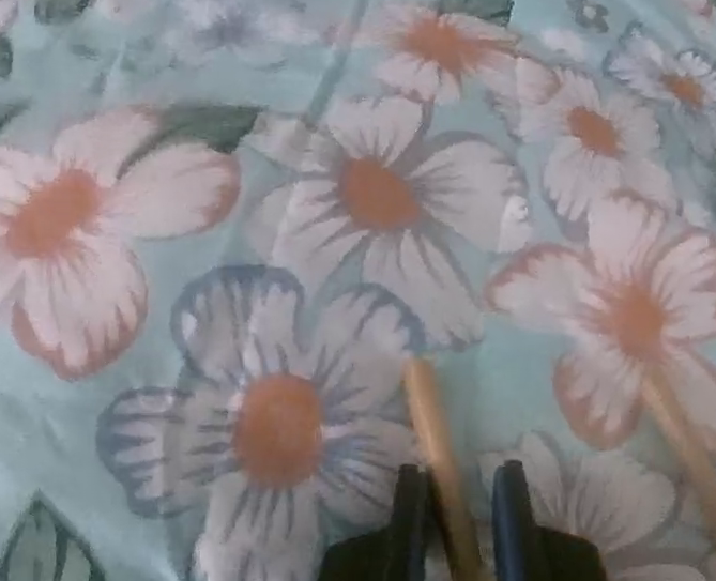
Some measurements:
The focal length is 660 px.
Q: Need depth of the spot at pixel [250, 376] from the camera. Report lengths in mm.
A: About 123 millimetres
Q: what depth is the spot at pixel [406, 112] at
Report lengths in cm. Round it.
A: About 16 centimetres
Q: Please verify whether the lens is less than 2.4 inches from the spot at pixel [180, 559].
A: No
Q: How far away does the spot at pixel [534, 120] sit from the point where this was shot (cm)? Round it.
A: About 17 centimetres
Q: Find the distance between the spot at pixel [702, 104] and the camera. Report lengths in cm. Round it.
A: About 22 centimetres
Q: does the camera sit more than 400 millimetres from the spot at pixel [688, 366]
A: No
